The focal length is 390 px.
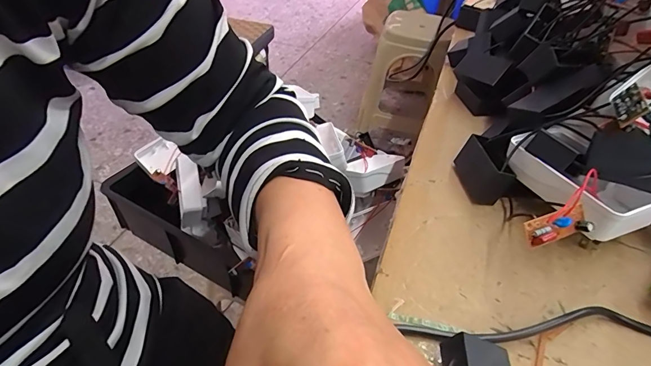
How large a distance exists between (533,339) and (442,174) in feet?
0.454

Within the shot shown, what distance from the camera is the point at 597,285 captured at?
0.805 ft

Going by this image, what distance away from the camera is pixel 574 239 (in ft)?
0.887

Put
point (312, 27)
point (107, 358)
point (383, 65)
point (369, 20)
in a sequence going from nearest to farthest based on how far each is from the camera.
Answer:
point (107, 358), point (383, 65), point (369, 20), point (312, 27)

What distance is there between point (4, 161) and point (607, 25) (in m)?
0.407

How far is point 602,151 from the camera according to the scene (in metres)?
0.246

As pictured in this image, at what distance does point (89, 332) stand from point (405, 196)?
24.7cm

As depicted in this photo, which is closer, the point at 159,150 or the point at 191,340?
the point at 191,340

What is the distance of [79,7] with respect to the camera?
0.197 meters

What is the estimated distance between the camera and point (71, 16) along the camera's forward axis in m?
0.200

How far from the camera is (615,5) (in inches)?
12.03

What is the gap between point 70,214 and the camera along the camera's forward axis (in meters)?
0.219

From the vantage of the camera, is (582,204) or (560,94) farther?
(560,94)

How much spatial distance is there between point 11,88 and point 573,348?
31.6cm

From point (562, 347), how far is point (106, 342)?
30.0 cm

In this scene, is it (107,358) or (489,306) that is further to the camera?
(107,358)

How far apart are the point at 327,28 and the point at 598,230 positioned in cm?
268.2

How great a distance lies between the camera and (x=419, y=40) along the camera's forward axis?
4.505 feet

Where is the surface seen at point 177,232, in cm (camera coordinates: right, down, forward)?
(-20.2, 6.7, 52.9)

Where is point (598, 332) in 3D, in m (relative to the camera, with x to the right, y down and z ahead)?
(0.154, 0.084, 0.220)

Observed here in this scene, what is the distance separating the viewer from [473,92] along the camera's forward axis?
0.382 m

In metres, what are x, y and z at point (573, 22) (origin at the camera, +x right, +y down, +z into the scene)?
(0.231, -0.150, 0.364)

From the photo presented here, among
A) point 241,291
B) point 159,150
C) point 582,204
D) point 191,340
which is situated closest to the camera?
point 582,204
